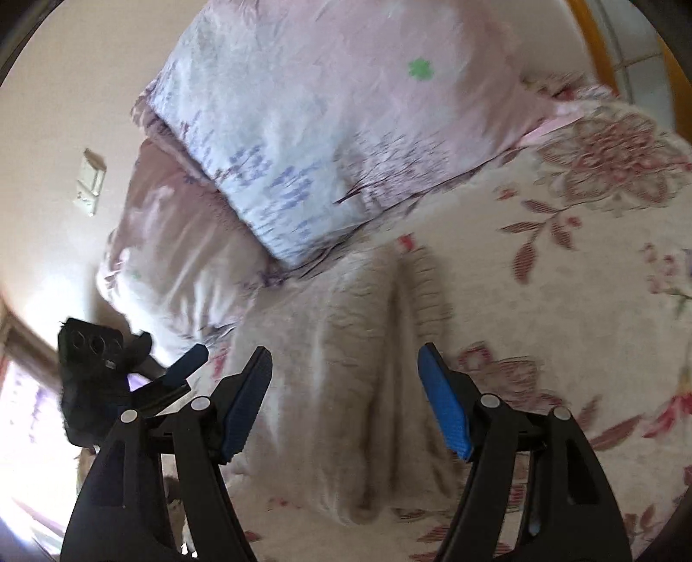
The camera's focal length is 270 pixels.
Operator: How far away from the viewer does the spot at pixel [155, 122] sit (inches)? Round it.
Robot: ~11 in
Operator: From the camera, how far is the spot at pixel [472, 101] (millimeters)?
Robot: ~192 mm
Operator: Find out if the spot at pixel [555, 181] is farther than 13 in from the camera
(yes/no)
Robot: no
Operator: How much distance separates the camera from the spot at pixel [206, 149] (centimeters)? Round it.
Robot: ~28 cm
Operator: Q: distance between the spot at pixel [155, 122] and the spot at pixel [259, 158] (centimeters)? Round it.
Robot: ~23 cm
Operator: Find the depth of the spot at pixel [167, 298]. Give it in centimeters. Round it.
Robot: ~39 cm
